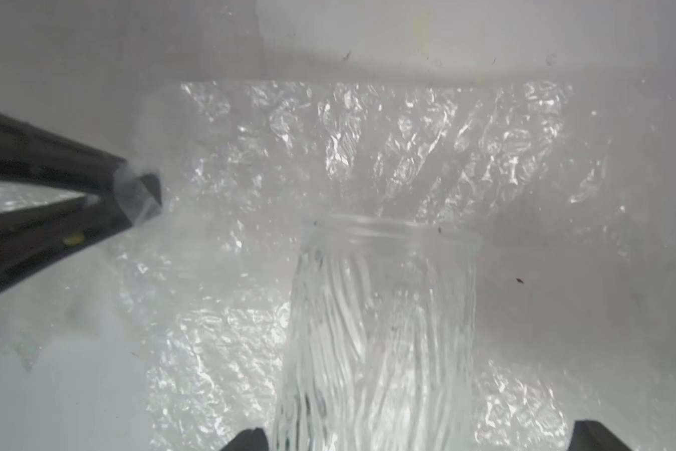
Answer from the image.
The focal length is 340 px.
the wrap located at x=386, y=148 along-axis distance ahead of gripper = 4 inches
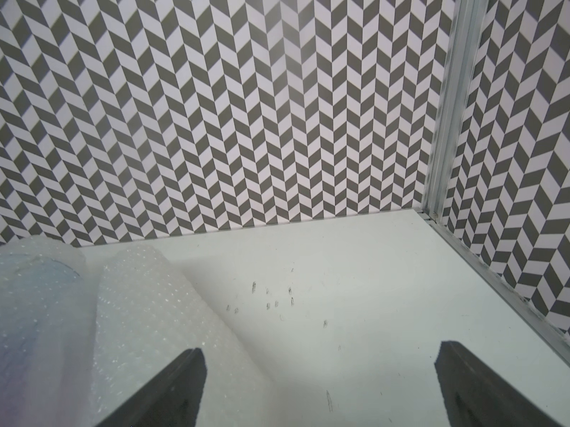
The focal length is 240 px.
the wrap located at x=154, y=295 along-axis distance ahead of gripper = 4 inches
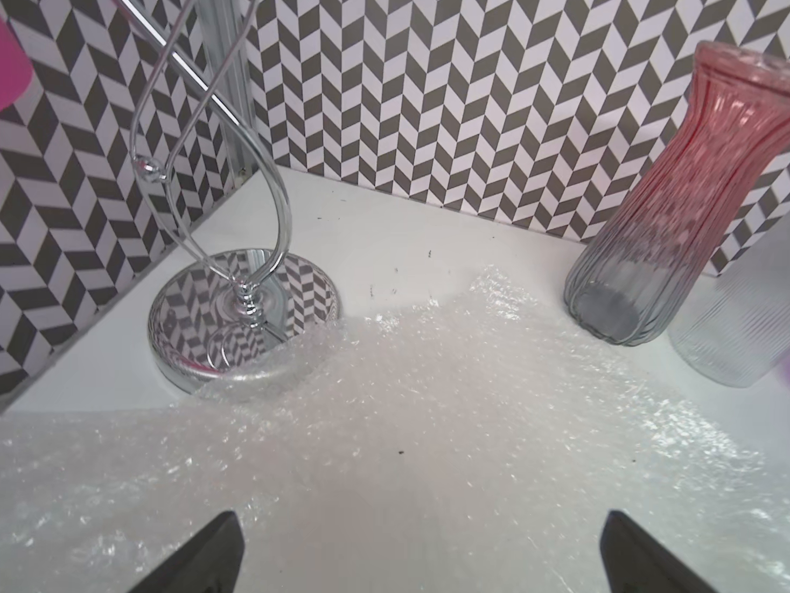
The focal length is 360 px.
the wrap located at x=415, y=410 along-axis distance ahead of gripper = 6 inches
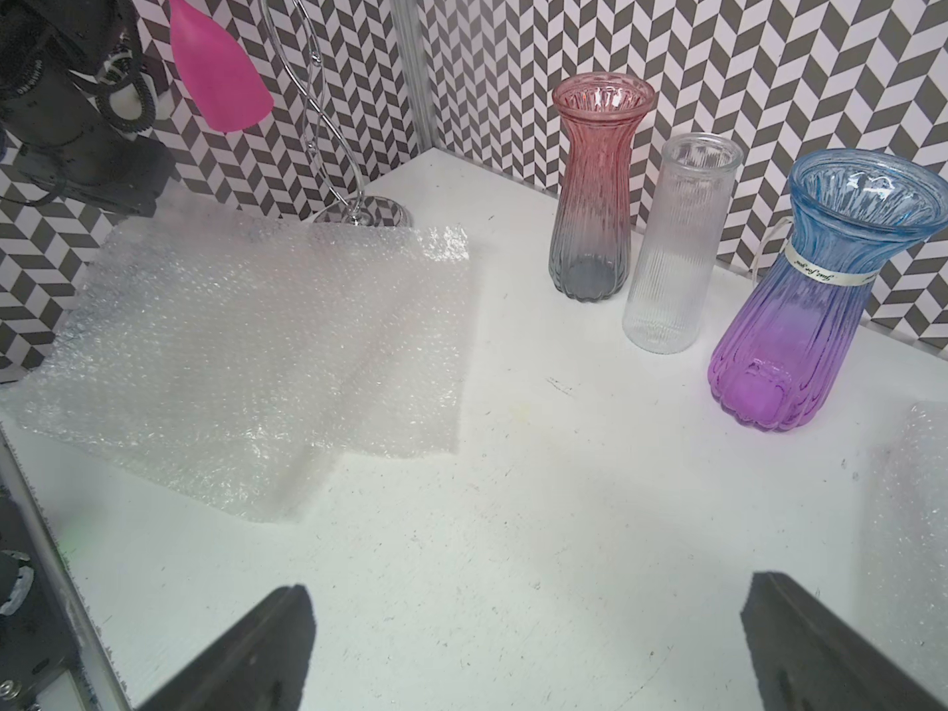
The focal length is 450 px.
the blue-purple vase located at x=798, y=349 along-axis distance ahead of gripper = 10 inches
